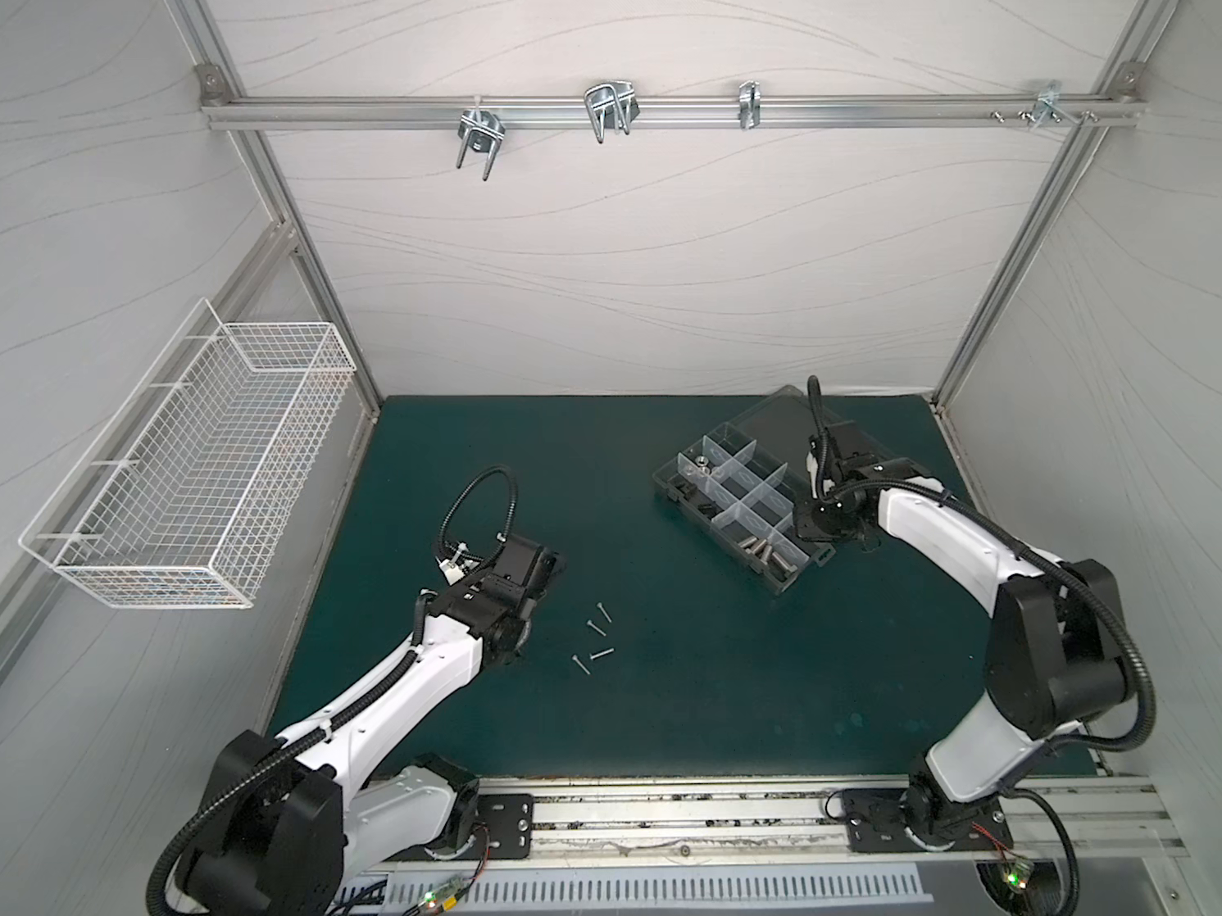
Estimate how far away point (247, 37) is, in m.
0.787
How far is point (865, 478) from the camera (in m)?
0.667
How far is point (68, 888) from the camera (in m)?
0.583
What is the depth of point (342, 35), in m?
0.782
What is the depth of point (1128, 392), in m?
0.819
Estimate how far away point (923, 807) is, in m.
0.668
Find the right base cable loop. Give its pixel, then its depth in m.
(1030, 889), 0.733 m
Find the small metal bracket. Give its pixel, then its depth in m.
(751, 115), 0.803 m
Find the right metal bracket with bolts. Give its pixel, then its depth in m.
(1049, 105), 0.786 m
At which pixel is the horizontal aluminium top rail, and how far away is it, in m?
(584, 111), 0.691 m
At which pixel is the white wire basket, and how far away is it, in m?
(191, 497), 0.697 m
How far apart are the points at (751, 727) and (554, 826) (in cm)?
29.0
